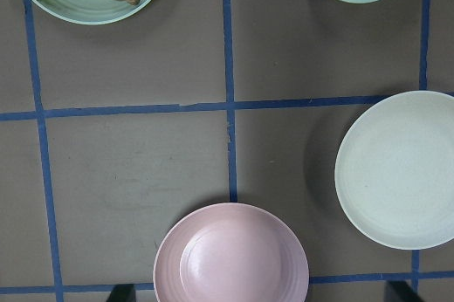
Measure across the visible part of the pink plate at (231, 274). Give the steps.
Real size ~ 20.6 cm
Opposite edges: (154, 265), (307, 287)
Size in pixels = sqrt((307 - 154)**2 + (287 - 265)**2) = 155 px
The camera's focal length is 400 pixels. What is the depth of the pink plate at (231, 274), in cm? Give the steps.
Distance from the camera = focal length * real size / size in pixels = 400 * 20.6 / 155 = 53.2 cm
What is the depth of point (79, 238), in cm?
54.2
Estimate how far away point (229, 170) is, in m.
0.528
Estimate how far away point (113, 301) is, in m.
0.132
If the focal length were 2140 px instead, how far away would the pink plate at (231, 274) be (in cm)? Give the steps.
Distance from the camera = focal length * real size / size in pixels = 2140 * 20.6 / 155 = 284.4 cm
